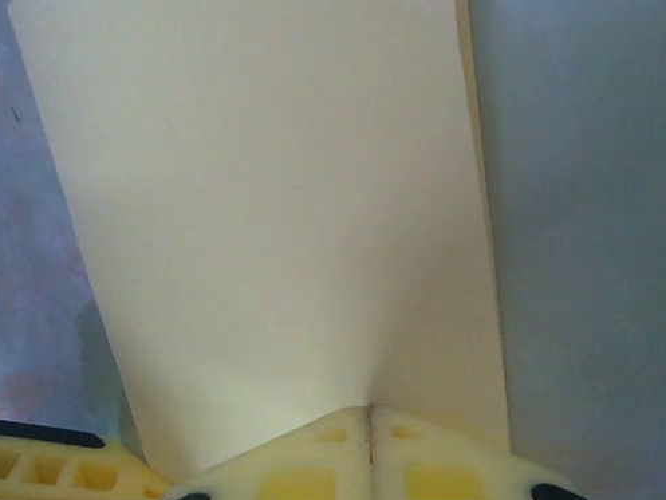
**Question:** the depth at the thin mustard-yellow paper sheet @ (x=276, y=172)? (Unit: inches) Round it. Don't use digits.
**Answer:** Four inches

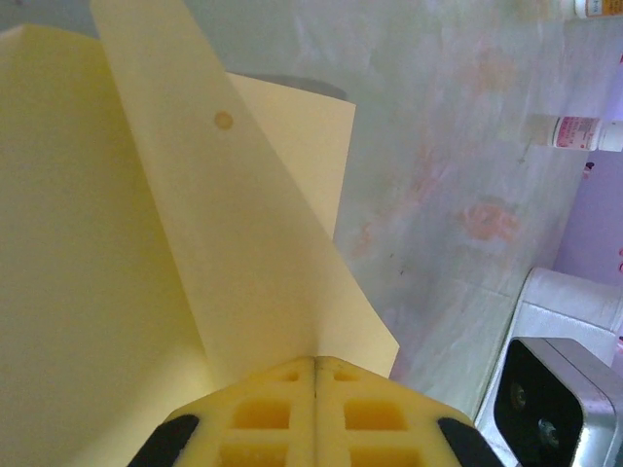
**Question:** the depth at the sheet @ (x=146, y=253)? (Unit: inches) Round it. Don't use digits.
**Answer:** Three inches

